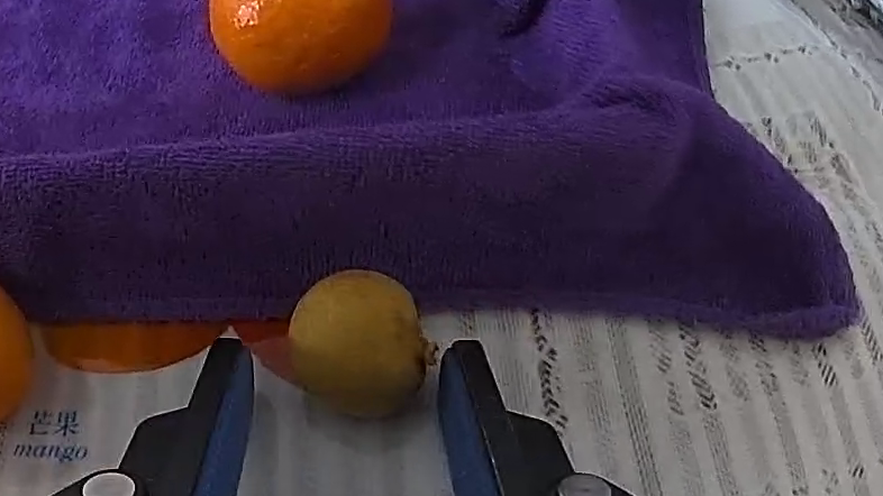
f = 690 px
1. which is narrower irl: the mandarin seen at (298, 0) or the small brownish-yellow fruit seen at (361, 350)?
small brownish-yellow fruit
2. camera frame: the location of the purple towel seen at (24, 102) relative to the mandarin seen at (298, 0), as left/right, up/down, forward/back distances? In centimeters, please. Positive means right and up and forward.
[-8.0, -1.8, 3.1]
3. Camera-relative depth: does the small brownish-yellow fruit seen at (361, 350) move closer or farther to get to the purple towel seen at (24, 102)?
farther
